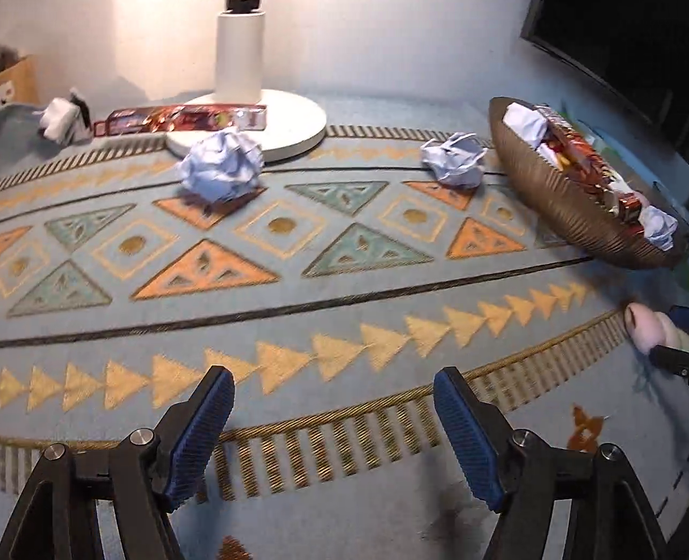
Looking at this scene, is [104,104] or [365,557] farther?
[104,104]

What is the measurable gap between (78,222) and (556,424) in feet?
1.130

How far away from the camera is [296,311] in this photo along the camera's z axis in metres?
0.172

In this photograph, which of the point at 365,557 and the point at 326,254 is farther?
the point at 326,254

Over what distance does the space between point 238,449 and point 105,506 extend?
0.071 m

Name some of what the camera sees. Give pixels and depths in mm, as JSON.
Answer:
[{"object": "woven mat", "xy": [334, 301], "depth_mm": 180}]

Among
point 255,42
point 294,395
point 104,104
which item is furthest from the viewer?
point 104,104

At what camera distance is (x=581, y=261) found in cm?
25.7

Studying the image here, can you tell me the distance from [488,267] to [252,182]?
6.98 inches

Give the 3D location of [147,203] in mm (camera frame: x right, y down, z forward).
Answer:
(-142, -57, 205)

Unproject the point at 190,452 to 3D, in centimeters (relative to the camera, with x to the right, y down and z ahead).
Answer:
(-4.0, 4.6, 7.2)

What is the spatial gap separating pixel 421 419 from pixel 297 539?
0.260ft

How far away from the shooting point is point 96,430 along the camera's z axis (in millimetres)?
108

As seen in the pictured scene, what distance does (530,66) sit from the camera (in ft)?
1.315

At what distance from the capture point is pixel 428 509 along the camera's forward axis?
0.380ft

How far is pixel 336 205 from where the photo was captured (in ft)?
0.766

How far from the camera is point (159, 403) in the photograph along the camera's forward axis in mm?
125

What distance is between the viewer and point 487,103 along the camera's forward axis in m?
0.450
